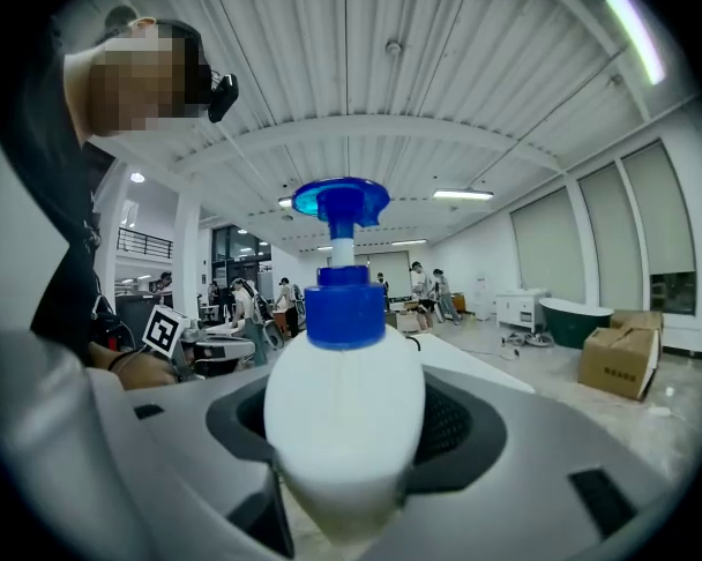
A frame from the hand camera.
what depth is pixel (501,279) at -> Somewhere near 3.49m.
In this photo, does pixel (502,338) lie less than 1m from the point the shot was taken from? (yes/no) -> No.
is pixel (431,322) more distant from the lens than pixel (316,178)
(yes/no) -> Yes.
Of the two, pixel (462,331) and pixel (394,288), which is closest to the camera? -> Pixel (462,331) is nearer.
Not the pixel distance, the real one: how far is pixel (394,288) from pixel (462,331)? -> My estimate is 3.30m.
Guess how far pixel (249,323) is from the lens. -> I'd estimate 2.33m.
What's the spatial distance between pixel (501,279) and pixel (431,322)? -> Looks like 2.24m.
